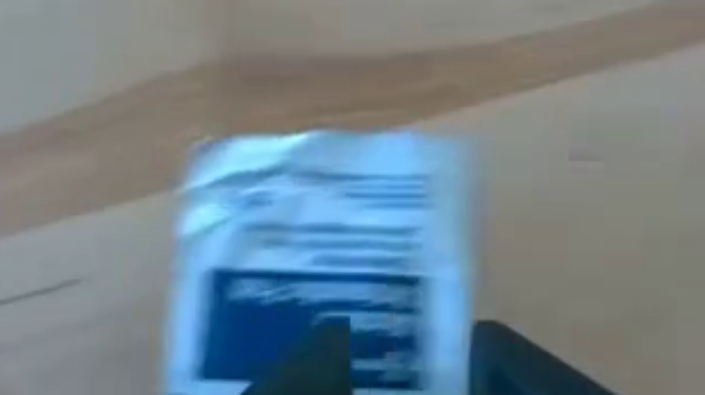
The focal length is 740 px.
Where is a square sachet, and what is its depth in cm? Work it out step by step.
Location: (314, 278)
Edges: (173, 272), (472, 285)
Size in the image = √((472 - 173)² + (285 - 272)²) = 299 px
Real size ≈ 5.2 cm
Distance from the camera = focal length · real size / size in the image = 740 · 5.2 / 299 = 12.9 cm
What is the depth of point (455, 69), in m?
0.137
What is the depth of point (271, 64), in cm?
13.9
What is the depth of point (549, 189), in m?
0.130
